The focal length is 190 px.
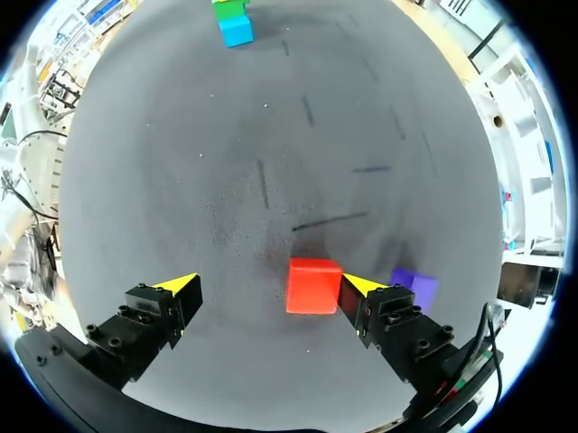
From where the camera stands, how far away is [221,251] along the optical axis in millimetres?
135

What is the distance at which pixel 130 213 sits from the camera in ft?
0.463

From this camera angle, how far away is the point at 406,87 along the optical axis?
13.7 centimetres

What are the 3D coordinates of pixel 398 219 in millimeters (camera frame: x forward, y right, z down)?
(130, 97, 7)

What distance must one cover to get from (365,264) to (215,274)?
11.4 centimetres

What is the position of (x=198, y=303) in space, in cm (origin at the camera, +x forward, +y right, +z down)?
(9.6, -4.6, 5.5)

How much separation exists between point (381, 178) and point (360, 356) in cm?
16.0

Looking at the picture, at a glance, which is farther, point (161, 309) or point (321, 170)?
point (321, 170)

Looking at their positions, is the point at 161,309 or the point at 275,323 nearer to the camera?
the point at 161,309

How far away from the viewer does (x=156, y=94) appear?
149mm

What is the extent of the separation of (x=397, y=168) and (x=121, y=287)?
0.286m

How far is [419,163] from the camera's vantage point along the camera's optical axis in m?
0.132

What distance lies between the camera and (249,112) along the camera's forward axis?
0.462ft

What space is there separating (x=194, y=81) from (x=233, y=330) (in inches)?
9.17

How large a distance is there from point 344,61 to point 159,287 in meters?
0.236

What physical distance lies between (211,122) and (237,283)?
0.132m

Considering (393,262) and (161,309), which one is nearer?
(161,309)

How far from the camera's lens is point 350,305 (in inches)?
3.29

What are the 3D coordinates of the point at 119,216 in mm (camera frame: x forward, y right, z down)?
(142, -155, 6)

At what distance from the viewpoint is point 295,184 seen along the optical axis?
13.6cm

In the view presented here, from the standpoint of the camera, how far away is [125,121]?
0.149 metres
